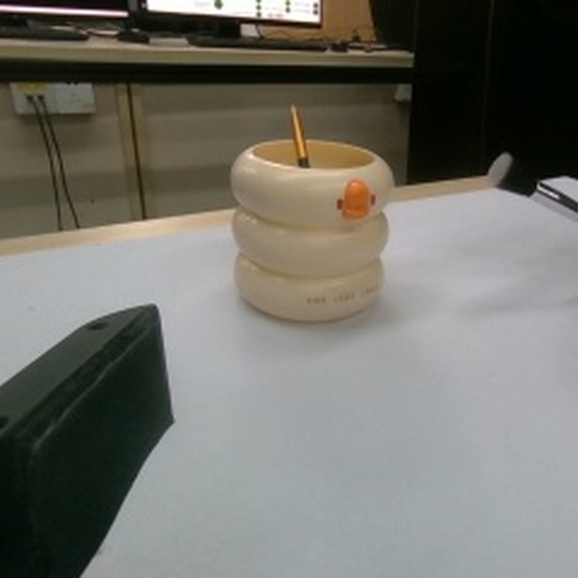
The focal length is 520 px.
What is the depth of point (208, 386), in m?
0.274
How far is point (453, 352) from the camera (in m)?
0.320
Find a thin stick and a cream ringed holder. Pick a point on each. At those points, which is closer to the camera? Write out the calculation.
Thin stick: pixel (297, 133), depth ≈ 35.6 cm
Cream ringed holder: pixel (309, 237), depth ≈ 30.6 cm
Comparison: 30.6 < 35.6
Answer: cream ringed holder
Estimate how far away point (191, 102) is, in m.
1.470
